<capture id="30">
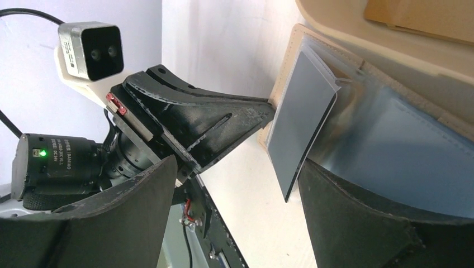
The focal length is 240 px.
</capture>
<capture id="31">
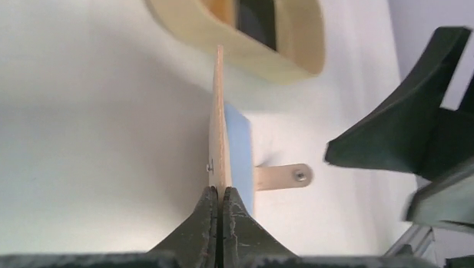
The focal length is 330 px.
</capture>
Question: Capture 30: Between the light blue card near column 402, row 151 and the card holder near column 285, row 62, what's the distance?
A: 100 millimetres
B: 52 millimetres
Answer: A

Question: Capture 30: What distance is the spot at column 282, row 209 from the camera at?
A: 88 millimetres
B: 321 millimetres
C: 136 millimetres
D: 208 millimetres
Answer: D

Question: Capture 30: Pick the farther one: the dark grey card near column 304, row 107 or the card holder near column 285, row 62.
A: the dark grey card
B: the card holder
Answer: B

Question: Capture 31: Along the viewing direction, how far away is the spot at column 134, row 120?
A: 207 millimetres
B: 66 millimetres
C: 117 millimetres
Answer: A

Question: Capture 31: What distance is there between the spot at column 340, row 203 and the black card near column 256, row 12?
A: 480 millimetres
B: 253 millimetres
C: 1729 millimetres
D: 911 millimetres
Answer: B

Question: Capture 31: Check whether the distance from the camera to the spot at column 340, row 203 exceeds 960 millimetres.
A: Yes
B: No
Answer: B

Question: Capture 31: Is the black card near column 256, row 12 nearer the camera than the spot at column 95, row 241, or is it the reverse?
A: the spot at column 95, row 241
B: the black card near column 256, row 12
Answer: A

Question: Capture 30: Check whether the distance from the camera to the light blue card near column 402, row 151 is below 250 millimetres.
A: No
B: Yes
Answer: B

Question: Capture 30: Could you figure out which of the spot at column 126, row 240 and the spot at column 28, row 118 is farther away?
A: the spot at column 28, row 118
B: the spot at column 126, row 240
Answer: A

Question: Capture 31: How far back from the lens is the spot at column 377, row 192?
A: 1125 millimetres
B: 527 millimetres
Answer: B

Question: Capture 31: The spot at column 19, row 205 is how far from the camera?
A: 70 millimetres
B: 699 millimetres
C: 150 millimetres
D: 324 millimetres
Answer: C

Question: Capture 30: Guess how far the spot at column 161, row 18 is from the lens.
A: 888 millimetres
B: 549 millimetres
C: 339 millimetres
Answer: B

